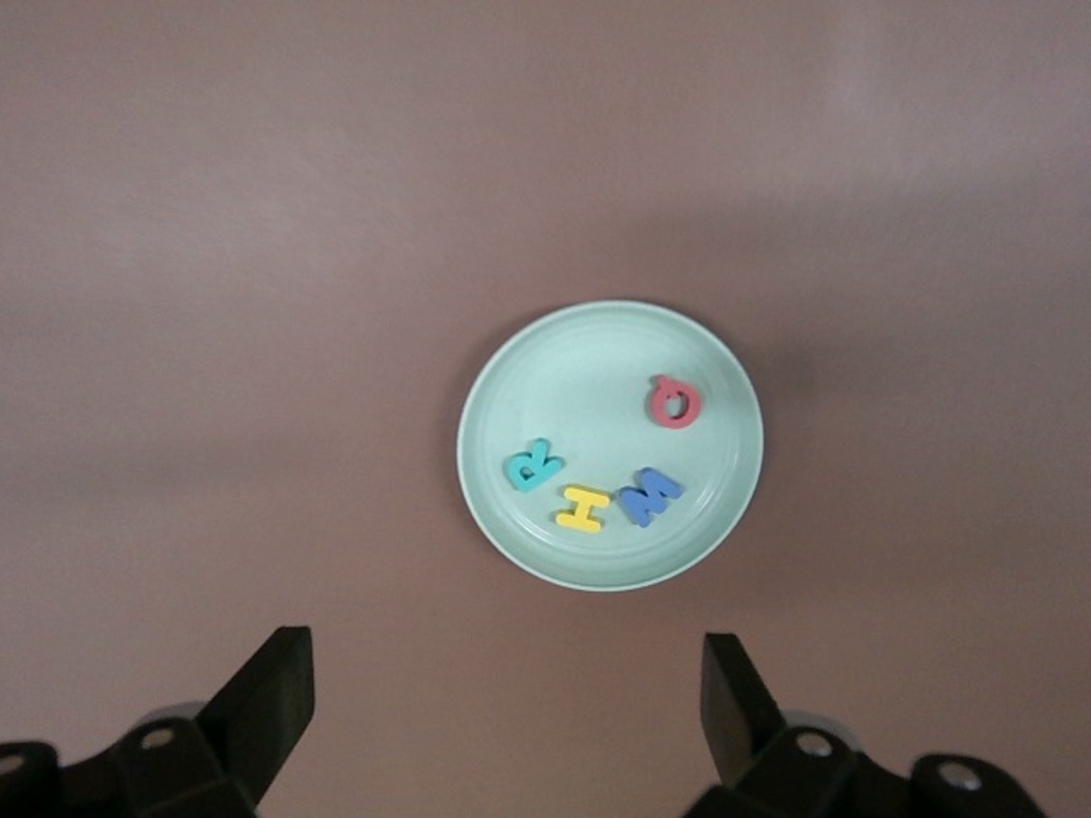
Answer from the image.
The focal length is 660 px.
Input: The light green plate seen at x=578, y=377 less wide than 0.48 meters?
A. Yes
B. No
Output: A
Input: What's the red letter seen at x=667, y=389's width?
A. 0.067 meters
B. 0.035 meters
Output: B
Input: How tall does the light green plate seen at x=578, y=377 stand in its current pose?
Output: 0.023 meters
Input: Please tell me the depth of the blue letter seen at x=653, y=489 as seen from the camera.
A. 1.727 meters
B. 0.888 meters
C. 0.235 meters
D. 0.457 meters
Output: D
